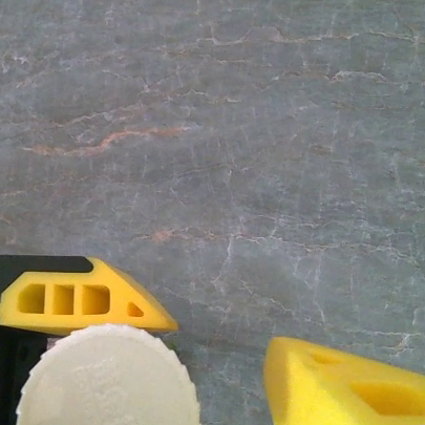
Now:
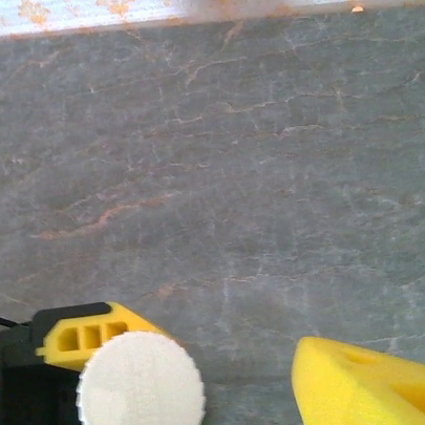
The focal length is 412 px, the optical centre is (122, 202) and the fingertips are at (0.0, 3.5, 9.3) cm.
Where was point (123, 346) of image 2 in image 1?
[89, 344]
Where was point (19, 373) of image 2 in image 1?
out of view
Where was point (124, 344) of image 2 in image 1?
[90, 342]
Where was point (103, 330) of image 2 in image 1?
[78, 292]
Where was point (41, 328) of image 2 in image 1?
out of view
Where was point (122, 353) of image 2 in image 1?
[86, 353]
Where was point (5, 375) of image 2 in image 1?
out of view
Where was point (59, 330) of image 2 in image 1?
[22, 284]
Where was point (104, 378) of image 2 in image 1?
[55, 386]
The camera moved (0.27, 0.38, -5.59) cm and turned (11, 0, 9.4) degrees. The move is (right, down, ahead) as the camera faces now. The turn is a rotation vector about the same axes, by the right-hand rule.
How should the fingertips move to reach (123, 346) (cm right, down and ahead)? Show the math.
Same point in image 1: (89, 344)
Lens distortion: small
Without the rotation = (89, 344) rotated by (-11, 0, -9.4) degrees = (119, 444)
Shift in y = 444 - 346 = 98 px
Pixels from centre = 444 - 202 = 242 px
Depth = (focal length × move down - pixels from centre × move ahead) / shift = (412 × 0.38 - 242 × (-5.59)) / 98 = (156.56 - (-1352.78)) / 98 = 1509.34 / 98 = 15.4 cm
Right of the camera = (x - centre x) × depth / focal length = (123 - 122) × 15.4 / 412 = 0.0 cm
Down from the camera = (y - centre y) × depth / focal length = (346 - 202) × 15.4 / 412 = 5.4 cm
Offset = (right, down, depth) - fingertips = (0.0, 5.4, 15.4) - (0.0, 3.5, 9.3) = (0.0, 1.9, 6.1) cm
Between the fingers? no
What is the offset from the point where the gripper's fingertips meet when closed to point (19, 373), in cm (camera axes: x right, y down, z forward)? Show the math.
Same point in image 1: out of view, so can't triangulate
Depth ≈ 21.0 cm
Right of the camera = (x - centre x) × depth / focal length = (19 - 122) × 21.0 / 412 = -5.2 cm
Down from the camera = (y - centre y) × depth / focal length = (373 - 202) × 21.0 / 412 = 8.7 cm
Offset = (right, down, depth) - fingertips = (-5.2, 8.7, 21.0) - (0.0, 3.5, 9.3) = (-5.2, 5.2, 11.7) cm
Between the fingers? no
